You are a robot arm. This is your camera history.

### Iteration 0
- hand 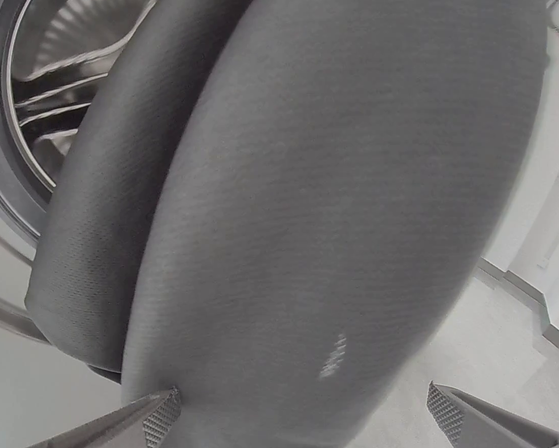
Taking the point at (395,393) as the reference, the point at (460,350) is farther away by 217 mm.

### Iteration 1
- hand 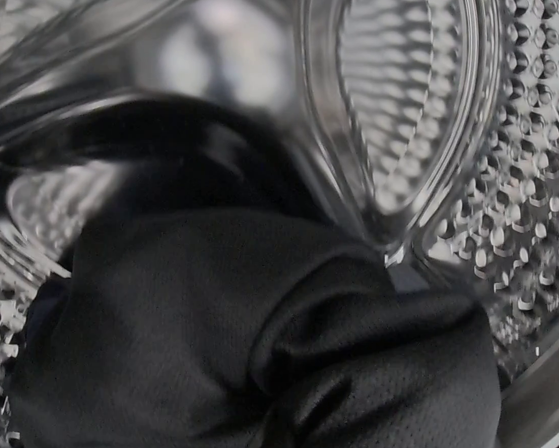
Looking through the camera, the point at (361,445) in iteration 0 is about 370 mm away.
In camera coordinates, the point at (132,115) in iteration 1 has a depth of 155 mm.
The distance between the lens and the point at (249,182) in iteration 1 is 199 mm.
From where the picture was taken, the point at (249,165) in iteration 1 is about 191 mm away.
